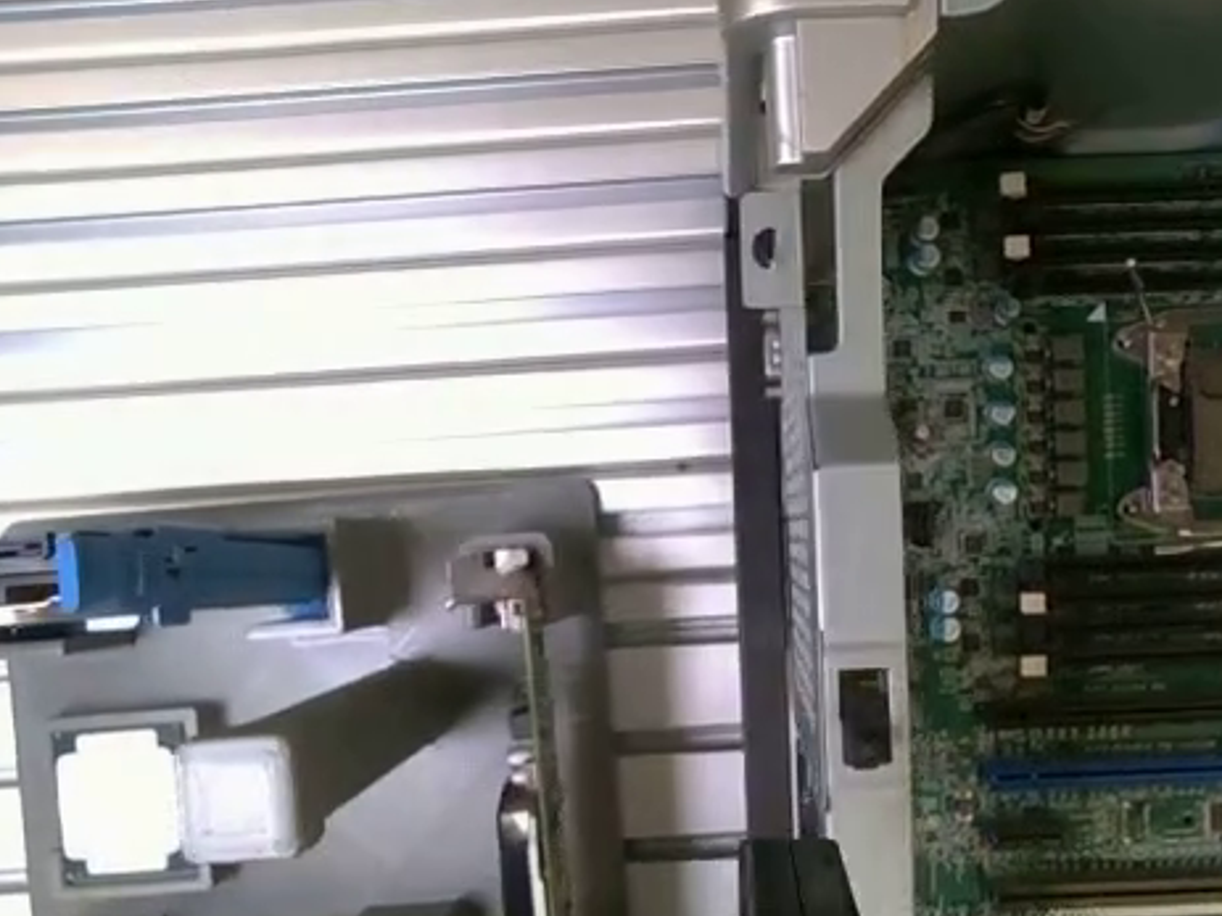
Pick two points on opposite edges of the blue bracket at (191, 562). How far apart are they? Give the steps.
Real size ≈ 2.1 cm
Opposite edges: (191, 529), (191, 613)
Size in the image = 613 - 529 = 84 px
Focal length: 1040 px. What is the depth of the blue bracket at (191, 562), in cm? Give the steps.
Distance = focal length × real size / size in the image = 1040 × 2.1 / 84 = 26.0 cm
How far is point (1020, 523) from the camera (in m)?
0.352
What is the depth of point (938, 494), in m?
0.353
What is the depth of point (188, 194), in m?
0.381
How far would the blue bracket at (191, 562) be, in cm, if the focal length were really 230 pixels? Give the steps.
Distance = focal length × real size / size in the image = 230 × 2.1 / 84 = 5.8 cm
